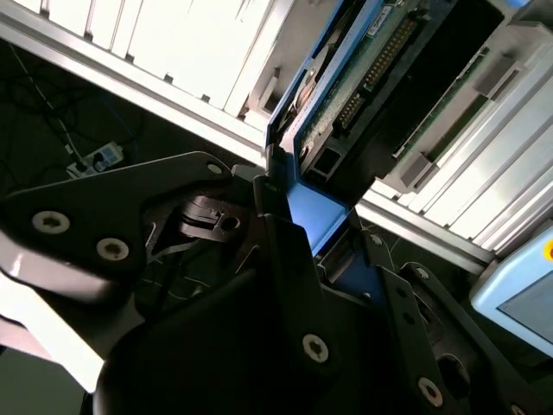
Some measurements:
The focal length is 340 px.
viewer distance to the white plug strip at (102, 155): 127 cm.
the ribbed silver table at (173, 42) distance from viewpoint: 32 cm.
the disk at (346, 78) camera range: 13 cm.
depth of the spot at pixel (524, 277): 41 cm.
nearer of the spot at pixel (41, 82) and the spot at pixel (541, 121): The spot at pixel (541, 121).
